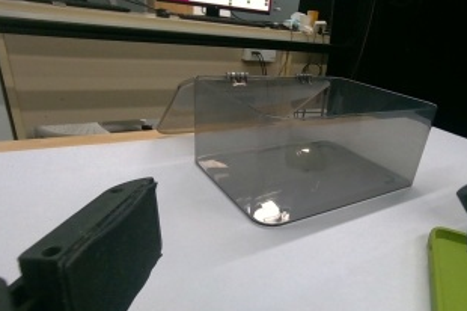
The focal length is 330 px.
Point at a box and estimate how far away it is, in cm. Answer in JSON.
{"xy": [311, 142], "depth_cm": 26.4}
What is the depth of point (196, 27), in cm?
137.1
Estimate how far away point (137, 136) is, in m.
0.452
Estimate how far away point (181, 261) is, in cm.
23.1
